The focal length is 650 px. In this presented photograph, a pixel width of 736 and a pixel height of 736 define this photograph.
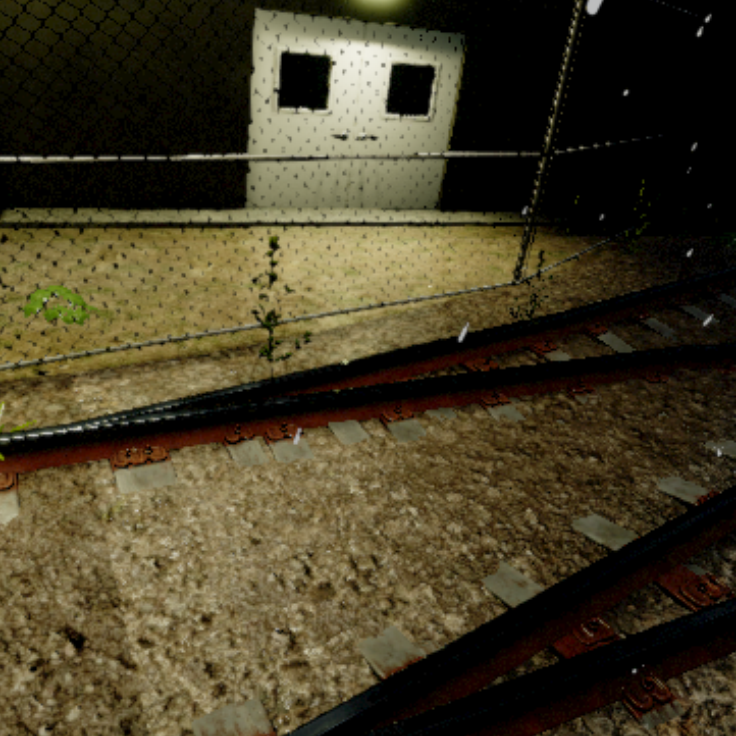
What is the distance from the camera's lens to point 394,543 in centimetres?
332

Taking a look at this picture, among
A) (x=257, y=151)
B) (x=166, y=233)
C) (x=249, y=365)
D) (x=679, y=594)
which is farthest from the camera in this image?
(x=257, y=151)

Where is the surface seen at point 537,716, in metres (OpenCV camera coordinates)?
(0.62, 1.28, 2.52)

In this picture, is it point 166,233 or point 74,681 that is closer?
point 74,681

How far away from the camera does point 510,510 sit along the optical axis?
12.0ft

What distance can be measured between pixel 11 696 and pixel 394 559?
5.46 ft

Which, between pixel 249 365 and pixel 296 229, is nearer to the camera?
pixel 249 365

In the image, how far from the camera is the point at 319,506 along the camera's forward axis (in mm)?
3490

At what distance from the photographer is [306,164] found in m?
8.84

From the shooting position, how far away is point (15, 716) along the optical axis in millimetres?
2322

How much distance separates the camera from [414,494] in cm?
367

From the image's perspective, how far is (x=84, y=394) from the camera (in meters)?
4.21

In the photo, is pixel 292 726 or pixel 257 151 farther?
pixel 257 151

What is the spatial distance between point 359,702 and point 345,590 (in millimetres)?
734

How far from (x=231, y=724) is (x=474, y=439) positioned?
2.33 metres

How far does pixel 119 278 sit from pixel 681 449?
5.12 m

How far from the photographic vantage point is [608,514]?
3.72 metres

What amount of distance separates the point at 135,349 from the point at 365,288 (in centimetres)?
264

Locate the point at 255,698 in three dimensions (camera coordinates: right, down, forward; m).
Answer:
(-0.42, 1.22, 2.49)

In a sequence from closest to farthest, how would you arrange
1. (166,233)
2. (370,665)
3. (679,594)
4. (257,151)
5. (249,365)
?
(370,665) → (679,594) → (249,365) → (166,233) → (257,151)

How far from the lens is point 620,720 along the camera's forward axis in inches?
103

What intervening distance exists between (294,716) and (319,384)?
224 cm

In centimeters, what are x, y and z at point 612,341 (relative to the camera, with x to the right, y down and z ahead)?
(212, -25, 577)
